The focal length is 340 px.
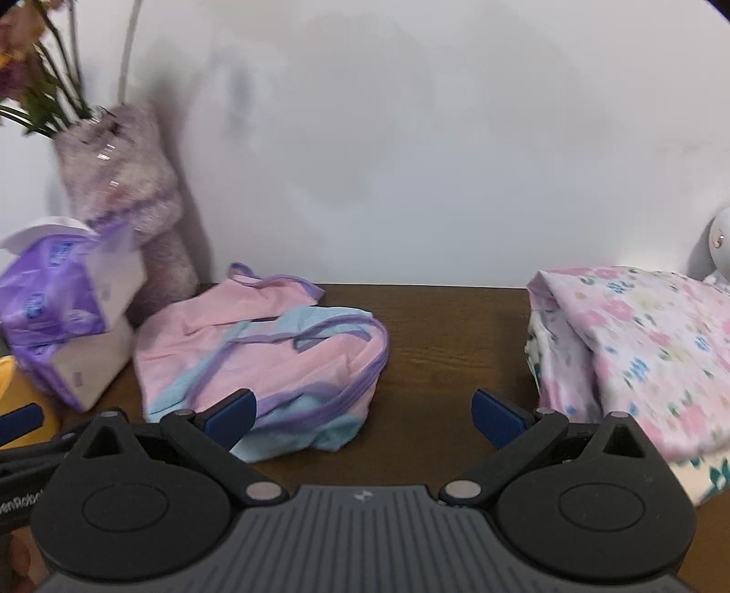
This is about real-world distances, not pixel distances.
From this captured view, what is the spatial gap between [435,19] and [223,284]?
12.76 inches

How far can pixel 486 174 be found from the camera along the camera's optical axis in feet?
0.922

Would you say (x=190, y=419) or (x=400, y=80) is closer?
(x=190, y=419)

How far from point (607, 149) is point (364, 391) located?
0.303 m

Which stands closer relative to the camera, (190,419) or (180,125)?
(190,419)

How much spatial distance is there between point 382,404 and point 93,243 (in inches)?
9.34

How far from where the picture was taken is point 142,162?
251mm

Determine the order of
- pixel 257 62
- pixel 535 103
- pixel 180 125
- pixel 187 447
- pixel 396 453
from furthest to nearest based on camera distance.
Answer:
pixel 180 125 > pixel 257 62 > pixel 535 103 > pixel 396 453 > pixel 187 447

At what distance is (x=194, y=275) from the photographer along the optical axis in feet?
1.195

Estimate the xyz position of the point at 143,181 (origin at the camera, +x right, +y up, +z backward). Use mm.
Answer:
(-211, 120, -257)

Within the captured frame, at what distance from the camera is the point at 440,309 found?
296 millimetres

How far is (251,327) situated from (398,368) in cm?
12.6

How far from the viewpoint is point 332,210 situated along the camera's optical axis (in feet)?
1.100

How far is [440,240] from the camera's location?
1.077 feet

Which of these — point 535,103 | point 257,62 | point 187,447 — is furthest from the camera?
point 257,62

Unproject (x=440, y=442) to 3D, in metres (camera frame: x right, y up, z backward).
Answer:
(0.046, -0.082, -0.191)

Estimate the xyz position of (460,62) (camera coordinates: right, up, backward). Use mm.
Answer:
(81, 208, -226)

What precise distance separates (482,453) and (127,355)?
12.47 inches

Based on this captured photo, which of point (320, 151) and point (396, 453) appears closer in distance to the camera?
point (396, 453)

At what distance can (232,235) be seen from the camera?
0.376 metres

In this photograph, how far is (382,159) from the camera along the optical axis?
29.5cm

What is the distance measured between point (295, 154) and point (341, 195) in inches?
2.46

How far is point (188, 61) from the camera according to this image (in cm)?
25.7
